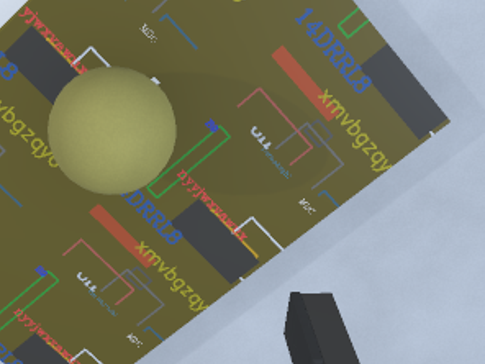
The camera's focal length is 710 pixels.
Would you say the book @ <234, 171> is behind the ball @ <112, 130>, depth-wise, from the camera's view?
yes

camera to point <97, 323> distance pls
about 265 millimetres

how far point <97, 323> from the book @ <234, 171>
about 79 millimetres

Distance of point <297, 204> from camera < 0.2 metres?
no

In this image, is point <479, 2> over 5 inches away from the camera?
yes

